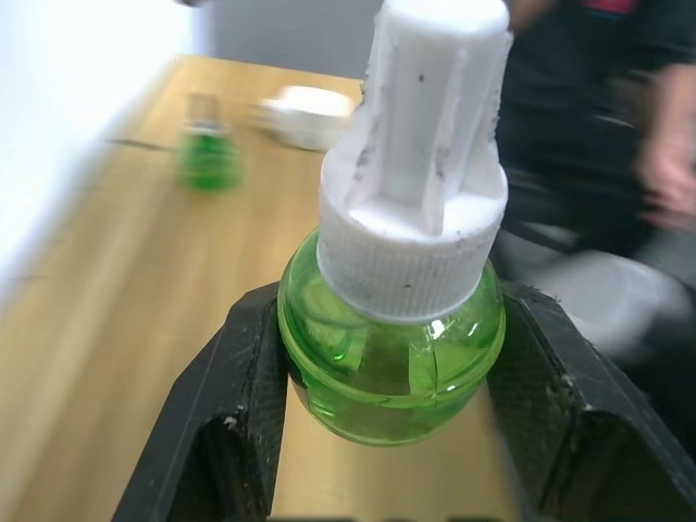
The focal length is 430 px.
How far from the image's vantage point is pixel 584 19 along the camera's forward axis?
0.849 m

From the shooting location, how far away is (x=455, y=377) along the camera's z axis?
0.225 feet

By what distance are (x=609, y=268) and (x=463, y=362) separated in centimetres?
31.5

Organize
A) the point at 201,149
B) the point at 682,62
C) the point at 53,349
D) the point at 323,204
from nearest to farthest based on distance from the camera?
the point at 323,204, the point at 53,349, the point at 201,149, the point at 682,62

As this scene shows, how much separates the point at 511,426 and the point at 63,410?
0.237 m

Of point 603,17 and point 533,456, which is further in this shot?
point 603,17

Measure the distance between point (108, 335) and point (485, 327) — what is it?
9.88 inches

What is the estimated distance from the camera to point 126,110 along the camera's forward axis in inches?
17.21

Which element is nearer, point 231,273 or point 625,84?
point 231,273

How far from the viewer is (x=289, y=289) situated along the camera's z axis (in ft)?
0.236

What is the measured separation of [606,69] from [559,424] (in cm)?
103.1

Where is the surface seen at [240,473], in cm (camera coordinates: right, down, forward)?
(-1.5, 3.1, 6.1)

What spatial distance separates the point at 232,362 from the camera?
0.065m

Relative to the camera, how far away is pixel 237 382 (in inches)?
2.43

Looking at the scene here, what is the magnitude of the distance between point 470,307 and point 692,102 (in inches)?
39.68

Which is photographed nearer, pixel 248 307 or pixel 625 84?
pixel 248 307

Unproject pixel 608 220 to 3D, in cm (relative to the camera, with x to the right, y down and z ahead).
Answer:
(55.2, -8.1, 89.4)

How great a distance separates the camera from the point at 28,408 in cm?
22.1

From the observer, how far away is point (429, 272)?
0.187ft

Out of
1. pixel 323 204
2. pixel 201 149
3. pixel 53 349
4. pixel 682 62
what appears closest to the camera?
pixel 323 204

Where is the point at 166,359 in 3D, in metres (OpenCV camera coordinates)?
(-0.105, 0.059, 0.252)

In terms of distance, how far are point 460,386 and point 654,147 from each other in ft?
3.194

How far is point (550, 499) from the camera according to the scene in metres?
0.065
